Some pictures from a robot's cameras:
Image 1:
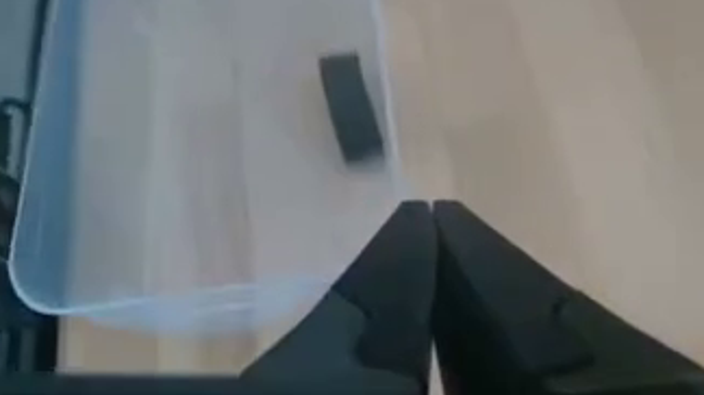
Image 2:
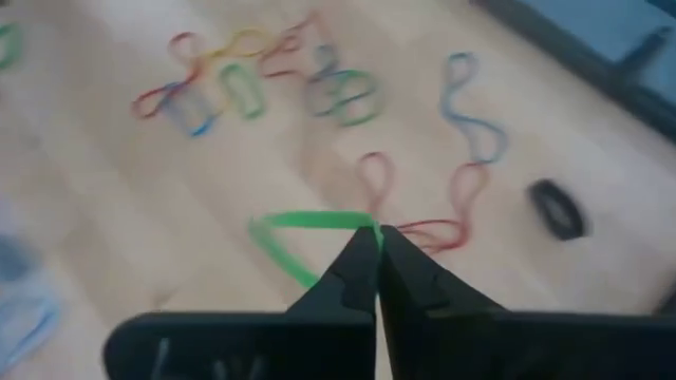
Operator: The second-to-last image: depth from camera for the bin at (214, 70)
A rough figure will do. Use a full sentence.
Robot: The range from the camera to the bin at (214, 70) is 14 inches.
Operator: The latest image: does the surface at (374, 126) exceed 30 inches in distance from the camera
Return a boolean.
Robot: false
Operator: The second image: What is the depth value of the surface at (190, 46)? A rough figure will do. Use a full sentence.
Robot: The surface at (190, 46) lies at roughly 16 inches from the camera.
